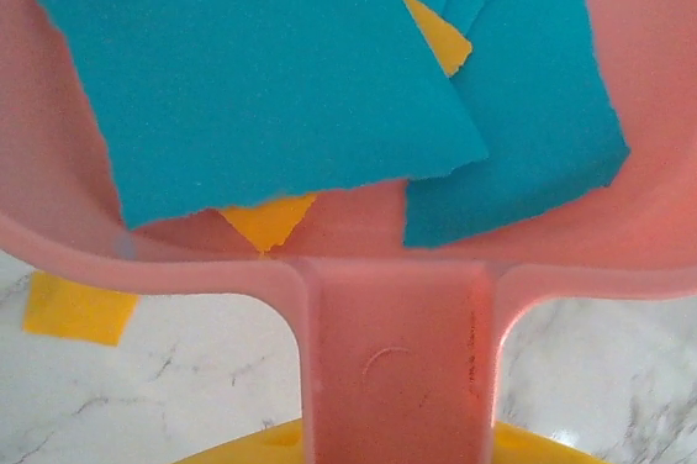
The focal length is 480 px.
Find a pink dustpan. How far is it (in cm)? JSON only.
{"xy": [401, 328], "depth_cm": 6.5}
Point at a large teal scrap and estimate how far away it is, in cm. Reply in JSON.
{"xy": [244, 103], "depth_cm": 8.5}
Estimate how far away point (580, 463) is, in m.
0.08
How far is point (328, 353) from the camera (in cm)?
6.5
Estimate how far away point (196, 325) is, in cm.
29.2
